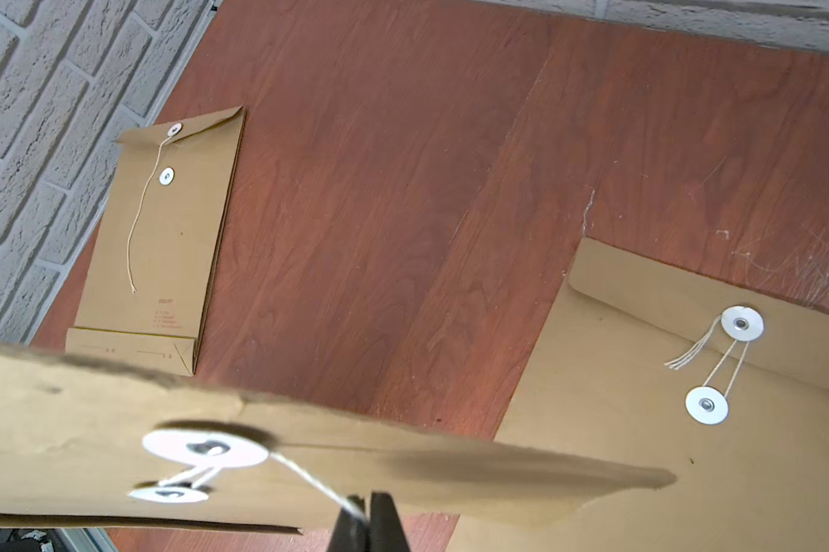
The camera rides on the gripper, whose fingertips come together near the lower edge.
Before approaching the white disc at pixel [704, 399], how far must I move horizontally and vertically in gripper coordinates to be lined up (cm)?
Right: 23.7cm, down: 10.9cm.
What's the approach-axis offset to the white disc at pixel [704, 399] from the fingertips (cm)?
About 16.7cm.
